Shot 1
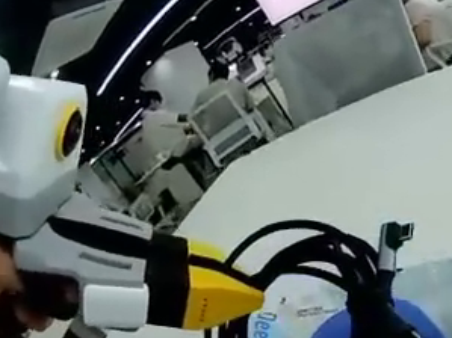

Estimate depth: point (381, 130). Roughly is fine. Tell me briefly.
Depth: 51 cm.
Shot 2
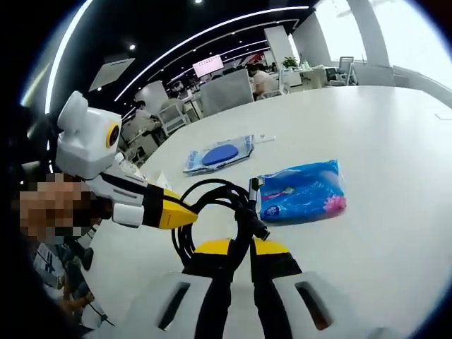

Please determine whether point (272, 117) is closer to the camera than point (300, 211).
No.
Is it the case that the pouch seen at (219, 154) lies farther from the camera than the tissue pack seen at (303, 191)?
Yes.
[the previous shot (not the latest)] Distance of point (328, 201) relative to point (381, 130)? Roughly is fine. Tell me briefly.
Around 19 cm.
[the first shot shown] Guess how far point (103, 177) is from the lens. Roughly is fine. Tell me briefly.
Maybe 555 cm.
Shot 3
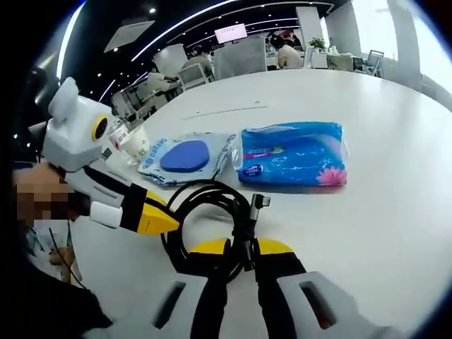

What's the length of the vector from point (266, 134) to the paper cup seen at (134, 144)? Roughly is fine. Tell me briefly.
Somewhere around 29 cm.
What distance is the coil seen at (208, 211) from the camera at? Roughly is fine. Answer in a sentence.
It's roughly 18 cm from the lens.
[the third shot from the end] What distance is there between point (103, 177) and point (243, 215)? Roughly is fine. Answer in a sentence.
I'd say 546 cm.
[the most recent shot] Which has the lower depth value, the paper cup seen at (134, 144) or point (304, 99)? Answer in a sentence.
The paper cup seen at (134, 144) is closer to the camera.
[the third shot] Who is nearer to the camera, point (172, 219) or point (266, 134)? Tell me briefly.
Should be point (172, 219).
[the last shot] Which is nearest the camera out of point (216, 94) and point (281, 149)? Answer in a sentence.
Point (281, 149) is the nearer one.
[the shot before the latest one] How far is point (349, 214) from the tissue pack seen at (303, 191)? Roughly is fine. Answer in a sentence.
It's about 9 cm.
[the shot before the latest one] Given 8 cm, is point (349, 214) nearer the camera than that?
No.
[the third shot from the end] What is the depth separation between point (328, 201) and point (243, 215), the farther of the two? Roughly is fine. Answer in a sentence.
Depth difference is 17 cm.
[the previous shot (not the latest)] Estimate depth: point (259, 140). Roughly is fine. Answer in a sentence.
That's 45 cm.
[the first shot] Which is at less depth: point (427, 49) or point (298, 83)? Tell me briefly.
Closer: point (298, 83)
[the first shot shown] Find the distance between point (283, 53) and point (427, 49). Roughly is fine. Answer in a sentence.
They're about 143 cm apart.
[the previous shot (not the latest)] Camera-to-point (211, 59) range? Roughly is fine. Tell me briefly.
Roughly 240 cm from the viewpoint.
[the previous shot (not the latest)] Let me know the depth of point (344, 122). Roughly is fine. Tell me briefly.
Close to 37 cm.
